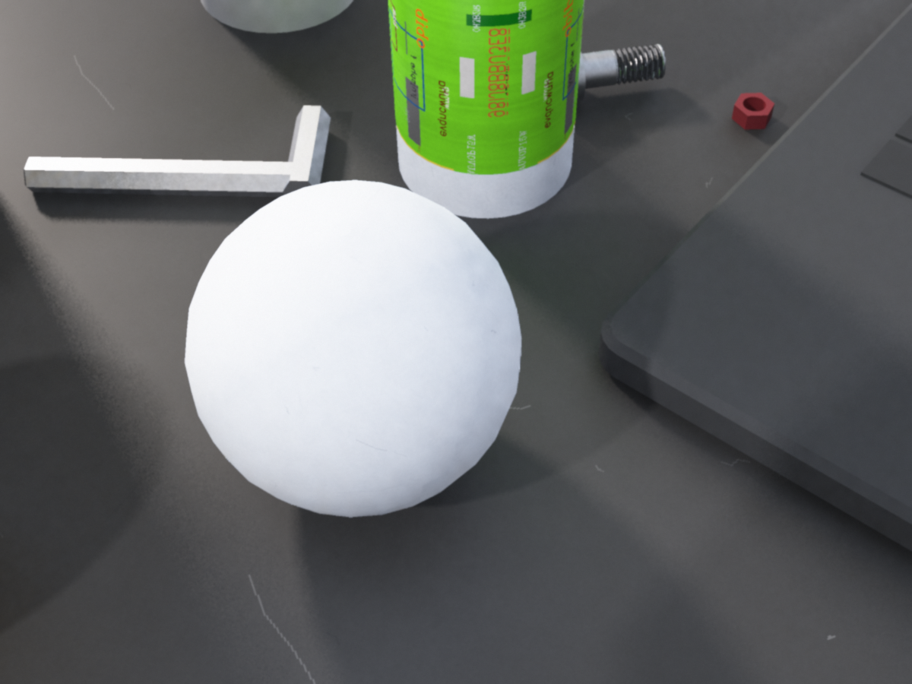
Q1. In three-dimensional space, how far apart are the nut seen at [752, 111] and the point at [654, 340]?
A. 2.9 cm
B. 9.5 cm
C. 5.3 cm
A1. B

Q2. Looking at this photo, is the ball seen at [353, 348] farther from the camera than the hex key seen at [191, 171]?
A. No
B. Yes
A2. A

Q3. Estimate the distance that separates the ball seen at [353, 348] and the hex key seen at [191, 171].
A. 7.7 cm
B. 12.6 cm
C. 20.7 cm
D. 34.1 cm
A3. B

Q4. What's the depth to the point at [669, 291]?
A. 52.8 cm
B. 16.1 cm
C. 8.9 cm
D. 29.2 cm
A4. D

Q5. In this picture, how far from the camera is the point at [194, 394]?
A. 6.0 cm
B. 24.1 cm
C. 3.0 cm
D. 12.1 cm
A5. B

